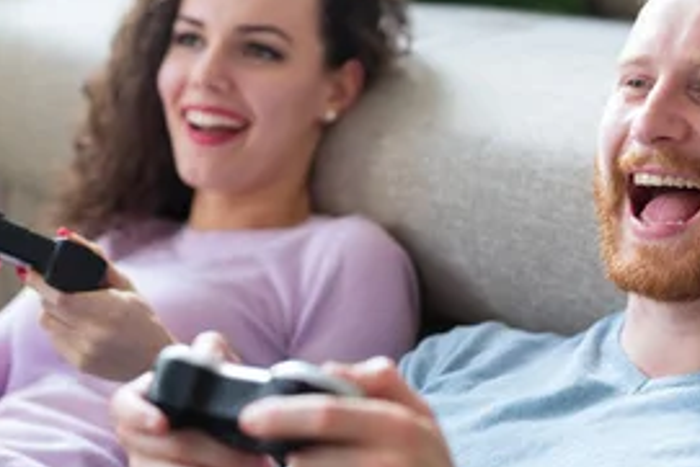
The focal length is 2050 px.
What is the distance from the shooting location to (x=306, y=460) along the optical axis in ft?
3.40

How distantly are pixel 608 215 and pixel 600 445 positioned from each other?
0.19 meters

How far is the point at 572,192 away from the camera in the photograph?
5.90 feet

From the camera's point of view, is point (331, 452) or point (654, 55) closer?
point (331, 452)

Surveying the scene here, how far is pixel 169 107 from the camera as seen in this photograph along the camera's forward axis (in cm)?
195

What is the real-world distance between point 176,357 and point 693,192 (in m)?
0.55

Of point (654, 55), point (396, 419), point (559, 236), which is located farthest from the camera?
point (559, 236)

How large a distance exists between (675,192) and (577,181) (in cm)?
27

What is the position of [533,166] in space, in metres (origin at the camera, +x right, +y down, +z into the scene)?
(0.16, -0.06, 1.84)

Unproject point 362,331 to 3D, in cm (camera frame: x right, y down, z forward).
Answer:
(1, 9, 181)

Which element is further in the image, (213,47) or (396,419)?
(213,47)

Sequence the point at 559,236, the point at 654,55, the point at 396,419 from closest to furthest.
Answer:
the point at 396,419, the point at 654,55, the point at 559,236

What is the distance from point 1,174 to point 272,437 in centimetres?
166

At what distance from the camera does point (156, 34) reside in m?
1.98

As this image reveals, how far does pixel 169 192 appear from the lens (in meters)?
2.02

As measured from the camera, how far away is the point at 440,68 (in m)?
2.06

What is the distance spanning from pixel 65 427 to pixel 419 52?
61cm

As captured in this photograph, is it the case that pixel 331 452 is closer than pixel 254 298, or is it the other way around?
pixel 331 452

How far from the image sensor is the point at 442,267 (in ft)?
6.27

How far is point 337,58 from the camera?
1.99 m

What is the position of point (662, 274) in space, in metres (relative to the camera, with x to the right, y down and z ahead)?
(0.22, 0.03, 1.48)

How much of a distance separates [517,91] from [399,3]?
17 cm

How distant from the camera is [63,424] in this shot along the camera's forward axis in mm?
1722
